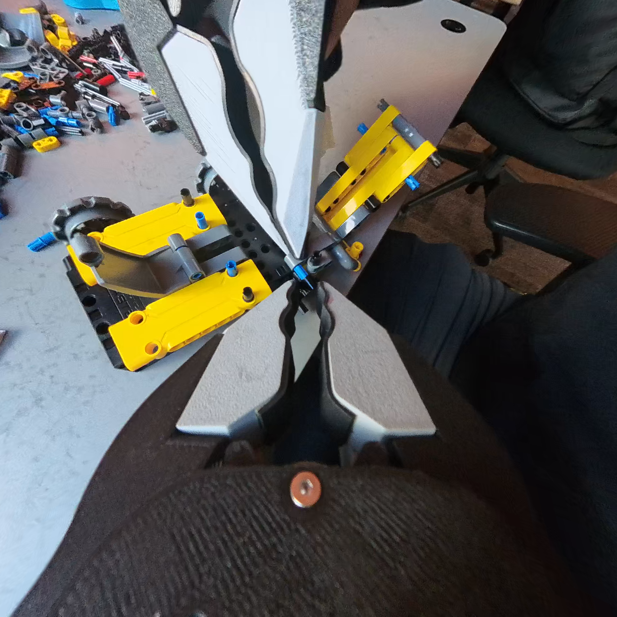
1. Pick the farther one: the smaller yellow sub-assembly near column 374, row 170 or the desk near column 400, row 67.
the desk
